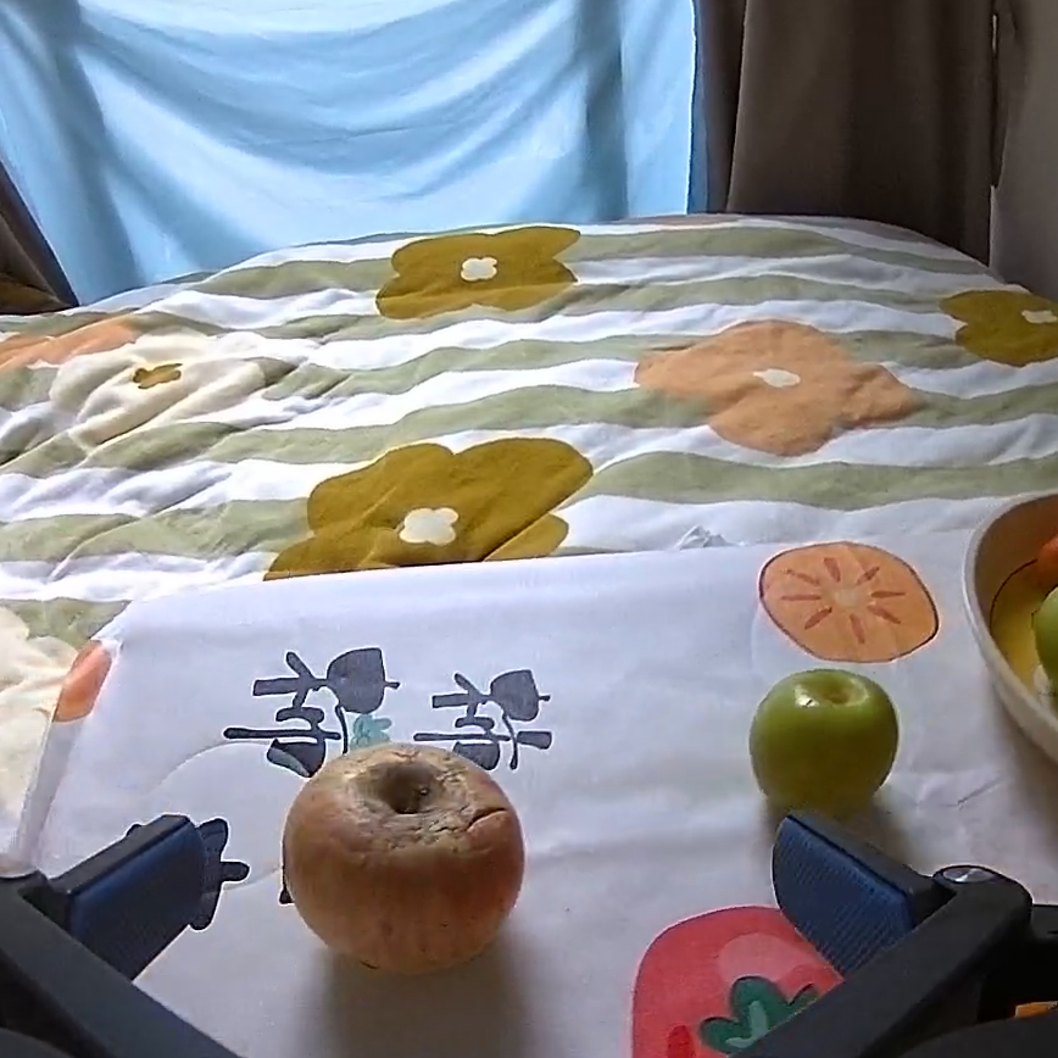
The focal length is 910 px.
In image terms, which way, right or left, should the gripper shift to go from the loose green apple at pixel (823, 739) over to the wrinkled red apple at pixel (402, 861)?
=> left
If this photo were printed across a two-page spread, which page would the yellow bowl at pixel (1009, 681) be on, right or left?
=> right
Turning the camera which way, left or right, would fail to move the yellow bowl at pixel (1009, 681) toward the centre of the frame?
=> left
